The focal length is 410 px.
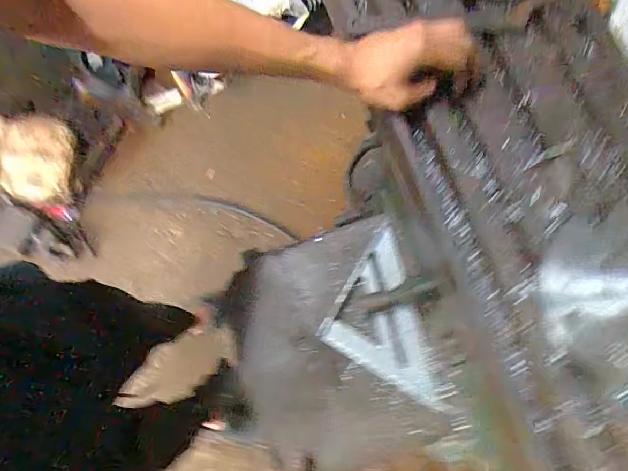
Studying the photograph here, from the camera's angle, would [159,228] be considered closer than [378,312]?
No

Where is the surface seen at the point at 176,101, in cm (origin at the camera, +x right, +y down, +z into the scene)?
(-50.0, -48.7, 150.4)

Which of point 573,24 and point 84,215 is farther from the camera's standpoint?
point 84,215

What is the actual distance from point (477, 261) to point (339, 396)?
24.6cm

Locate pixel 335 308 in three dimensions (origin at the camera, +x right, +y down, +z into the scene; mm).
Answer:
(29, 95, 533)

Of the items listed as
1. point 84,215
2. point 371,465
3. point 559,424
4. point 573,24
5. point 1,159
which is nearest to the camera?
point 559,424

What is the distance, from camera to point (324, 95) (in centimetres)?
134.8

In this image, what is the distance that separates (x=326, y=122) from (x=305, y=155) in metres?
0.18

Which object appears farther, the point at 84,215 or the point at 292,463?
the point at 84,215

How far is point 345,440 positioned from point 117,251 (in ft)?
3.87

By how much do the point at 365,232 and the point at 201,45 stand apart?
0.31 metres

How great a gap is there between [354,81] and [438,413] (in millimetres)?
406

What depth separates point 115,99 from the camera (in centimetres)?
149.2

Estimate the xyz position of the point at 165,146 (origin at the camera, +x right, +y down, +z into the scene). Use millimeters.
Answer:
(-561, -335, 1561)

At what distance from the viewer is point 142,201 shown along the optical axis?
4.695 feet

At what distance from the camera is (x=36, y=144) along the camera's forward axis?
4.147 ft

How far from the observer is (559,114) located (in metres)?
0.43

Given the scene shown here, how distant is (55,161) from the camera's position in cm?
128.7

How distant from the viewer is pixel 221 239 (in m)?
1.40

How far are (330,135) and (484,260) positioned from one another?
110.4 cm

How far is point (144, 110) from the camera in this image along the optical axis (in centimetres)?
152.0

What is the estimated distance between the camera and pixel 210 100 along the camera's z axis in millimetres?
1486

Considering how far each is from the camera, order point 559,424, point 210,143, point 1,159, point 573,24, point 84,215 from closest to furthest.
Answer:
1. point 559,424
2. point 573,24
3. point 1,159
4. point 84,215
5. point 210,143
